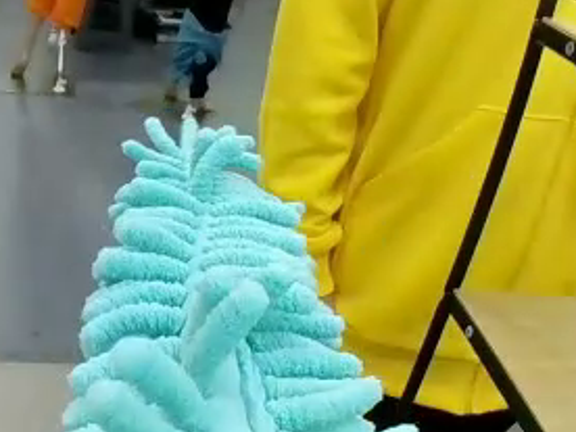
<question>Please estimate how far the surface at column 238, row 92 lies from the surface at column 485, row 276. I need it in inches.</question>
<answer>124.3</answer>
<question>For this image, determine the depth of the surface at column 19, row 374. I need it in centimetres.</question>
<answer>175.9</answer>
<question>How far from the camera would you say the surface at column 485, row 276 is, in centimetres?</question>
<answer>71.8</answer>
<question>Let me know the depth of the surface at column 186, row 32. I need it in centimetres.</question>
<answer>325.8</answer>
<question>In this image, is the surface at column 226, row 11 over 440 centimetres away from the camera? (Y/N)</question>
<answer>N.</answer>
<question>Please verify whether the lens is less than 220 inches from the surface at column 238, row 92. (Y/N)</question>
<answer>Y.</answer>
